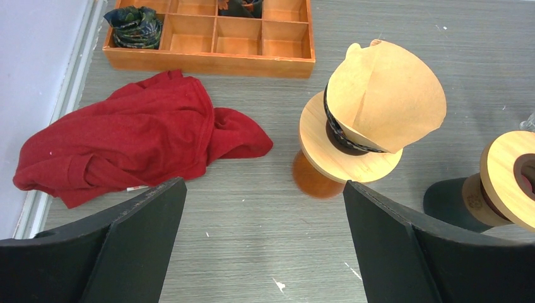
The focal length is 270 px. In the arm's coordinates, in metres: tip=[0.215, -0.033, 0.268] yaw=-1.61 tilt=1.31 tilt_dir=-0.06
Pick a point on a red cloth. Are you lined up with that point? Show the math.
Red cloth: pixel (147, 137)
Going straight down, the gripper lands at: (248, 242)
Offset right in the picture ≈ -0.144 m
Offset up in the picture ≈ 0.131 m
Picture right, in the arm's axes = (cos(yaw), sin(yaw)) = (cos(-1.61), sin(-1.61)) = (-0.039, -0.999)
Picture up, in the arm's axes = (-sin(yaw), cos(yaw)) = (0.999, -0.039)
Move = offset right × picture right + offset up × picture up = -0.144 × (-0.039, -0.999) + 0.131 × (0.999, -0.039) = (0.136, 0.139) m
Goal = tip + move = (0.215, -0.033) + (0.136, 0.139) = (0.351, 0.106) m
Distance to move = √(0.136² + 0.139²) = 0.194 m
Lined up (within 0.02 m)? 0.194 ≥ 0.02, so no
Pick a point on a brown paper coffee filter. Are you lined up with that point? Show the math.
Brown paper coffee filter: pixel (385, 91)
Going straight down, the gripper lands at: (248, 242)
Offset right in the picture ≈ 0.129 m
Offset up in the picture ≈ 0.127 m
Picture right, in the arm's axes = (cos(yaw), sin(yaw)) = (cos(-1.61), sin(-1.61)) = (-0.039, -0.999)
Picture up, in the arm's axes = (-sin(yaw), cos(yaw)) = (0.999, -0.039)
Move = offset right × picture right + offset up × picture up = 0.129 × (-0.039, -0.999) + 0.127 × (0.999, -0.039) = (0.122, -0.134) m
Goal = tip + move = (0.215, -0.033) + (0.122, -0.134) = (0.337, -0.167) m
Distance to move = √(0.122² + (-0.134)²) = 0.181 m
Lined up (within 0.02 m)? 0.181 ≥ 0.02, so no
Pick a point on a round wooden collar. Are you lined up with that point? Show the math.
Round wooden collar: pixel (508, 156)
Going straight down, the gripper lands at: (248, 242)
Offset right in the picture ≈ 0.289 m
Offset up in the picture ≈ 0.080 m
Picture right, in the arm's axes = (cos(yaw), sin(yaw)) = (cos(-1.61), sin(-1.61)) = (-0.039, -0.999)
Picture up, in the arm's axes = (-sin(yaw), cos(yaw)) = (0.999, -0.039)
Move = offset right × picture right + offset up × picture up = 0.289 × (-0.039, -0.999) + 0.080 × (0.999, -0.039) = (0.069, -0.292) m
Goal = tip + move = (0.215, -0.033) + (0.069, -0.292) = (0.284, -0.325) m
Distance to move = √(0.069² + (-0.292)²) = 0.300 m
Lined up (within 0.02 m)? 0.300 ≥ 0.02, so no
